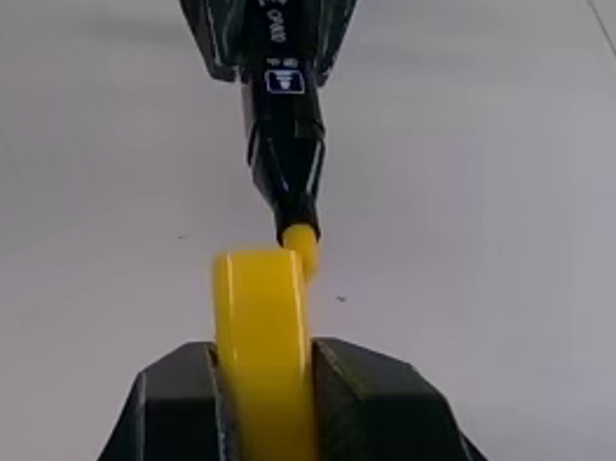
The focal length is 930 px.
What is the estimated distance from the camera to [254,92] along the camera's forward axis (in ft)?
0.453

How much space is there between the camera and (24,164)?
0.271 metres

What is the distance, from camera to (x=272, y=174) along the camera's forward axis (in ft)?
0.430

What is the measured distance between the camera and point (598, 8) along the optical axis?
1.405 ft

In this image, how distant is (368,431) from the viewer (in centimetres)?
7.4

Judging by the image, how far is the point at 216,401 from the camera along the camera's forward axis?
7.7 centimetres

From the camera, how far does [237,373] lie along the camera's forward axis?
3.63 inches

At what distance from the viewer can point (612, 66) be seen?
0.409 m

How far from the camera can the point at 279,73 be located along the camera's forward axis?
0.139m
